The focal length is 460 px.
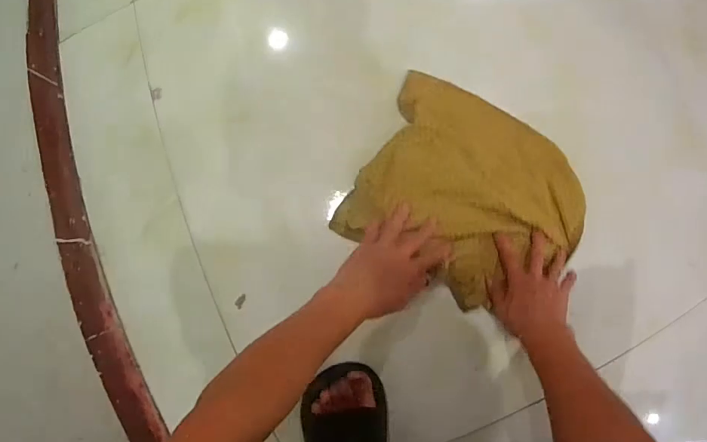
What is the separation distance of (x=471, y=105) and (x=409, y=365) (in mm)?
365

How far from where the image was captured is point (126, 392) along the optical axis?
56.0 cm

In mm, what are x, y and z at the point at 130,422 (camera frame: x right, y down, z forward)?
(-311, 279, 541)

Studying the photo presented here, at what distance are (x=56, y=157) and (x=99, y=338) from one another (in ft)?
0.862

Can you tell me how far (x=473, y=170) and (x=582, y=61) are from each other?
26.6 centimetres

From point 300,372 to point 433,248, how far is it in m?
0.249

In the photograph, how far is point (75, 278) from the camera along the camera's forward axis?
0.540 meters

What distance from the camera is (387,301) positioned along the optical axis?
0.501m

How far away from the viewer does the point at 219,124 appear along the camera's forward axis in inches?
23.97

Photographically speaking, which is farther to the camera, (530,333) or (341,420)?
(341,420)

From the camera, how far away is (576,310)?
1.978ft

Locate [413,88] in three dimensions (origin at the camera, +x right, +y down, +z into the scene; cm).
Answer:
(7.8, -17.6, 59.4)

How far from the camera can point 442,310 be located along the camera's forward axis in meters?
0.605

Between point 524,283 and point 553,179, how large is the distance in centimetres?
16.7

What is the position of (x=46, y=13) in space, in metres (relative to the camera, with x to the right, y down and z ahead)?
(-0.528, -0.330, 0.594)

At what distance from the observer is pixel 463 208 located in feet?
1.938

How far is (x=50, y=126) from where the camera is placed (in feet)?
1.875

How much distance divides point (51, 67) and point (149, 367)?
486 millimetres

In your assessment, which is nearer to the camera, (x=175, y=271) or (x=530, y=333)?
(x=530, y=333)

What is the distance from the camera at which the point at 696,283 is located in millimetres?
592
